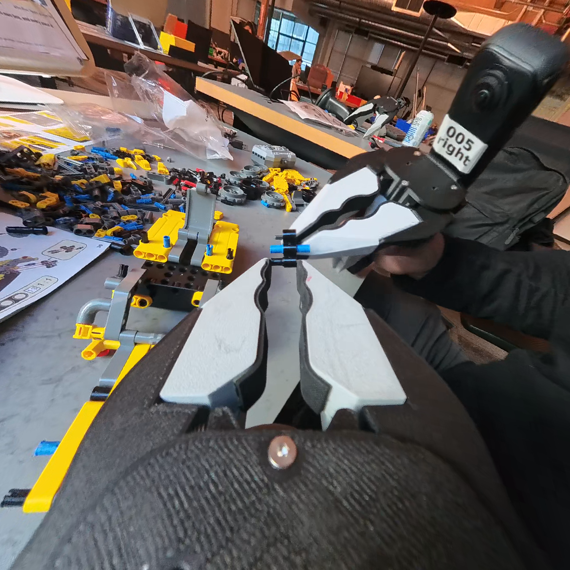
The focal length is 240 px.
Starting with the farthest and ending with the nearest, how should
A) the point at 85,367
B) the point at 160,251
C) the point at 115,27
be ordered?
the point at 115,27 > the point at 160,251 > the point at 85,367

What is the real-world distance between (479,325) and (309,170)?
490 millimetres

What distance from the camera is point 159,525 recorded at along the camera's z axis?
0.133 feet

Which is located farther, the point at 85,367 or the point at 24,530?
the point at 85,367

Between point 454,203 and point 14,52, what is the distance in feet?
1.977

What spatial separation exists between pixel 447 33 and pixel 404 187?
7665 mm

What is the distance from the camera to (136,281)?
15.1 cm

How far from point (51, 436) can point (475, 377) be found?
0.330 metres

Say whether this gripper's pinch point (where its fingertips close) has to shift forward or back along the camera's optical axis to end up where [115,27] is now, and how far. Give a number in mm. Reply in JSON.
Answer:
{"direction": "forward", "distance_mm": 1288}

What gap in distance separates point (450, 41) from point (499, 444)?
7.790 m

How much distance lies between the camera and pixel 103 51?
4.417ft

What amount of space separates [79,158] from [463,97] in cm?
41.0

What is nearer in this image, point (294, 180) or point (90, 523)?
point (90, 523)

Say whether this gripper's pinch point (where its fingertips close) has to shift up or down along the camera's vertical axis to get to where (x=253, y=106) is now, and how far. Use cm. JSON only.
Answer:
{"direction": "up", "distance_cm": 48.9}

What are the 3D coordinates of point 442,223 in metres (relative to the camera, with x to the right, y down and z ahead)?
(0.118, -0.046, 0.179)

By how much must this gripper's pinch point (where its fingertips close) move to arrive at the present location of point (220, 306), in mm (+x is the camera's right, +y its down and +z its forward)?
(-26, 23, -57)

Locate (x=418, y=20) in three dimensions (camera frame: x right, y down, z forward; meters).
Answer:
(2.674, -5.292, 4.782)

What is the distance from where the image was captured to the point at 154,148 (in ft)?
1.391

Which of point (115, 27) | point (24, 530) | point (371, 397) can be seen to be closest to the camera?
point (371, 397)

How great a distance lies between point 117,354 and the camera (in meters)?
0.136

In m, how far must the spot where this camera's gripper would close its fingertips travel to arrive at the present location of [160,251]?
0.099

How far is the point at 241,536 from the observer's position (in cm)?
4.0

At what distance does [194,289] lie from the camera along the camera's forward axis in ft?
0.565

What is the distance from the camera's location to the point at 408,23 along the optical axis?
4.917 m

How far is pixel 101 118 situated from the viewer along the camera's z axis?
14.59 inches

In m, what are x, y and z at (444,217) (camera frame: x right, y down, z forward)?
(0.122, -0.052, 0.183)
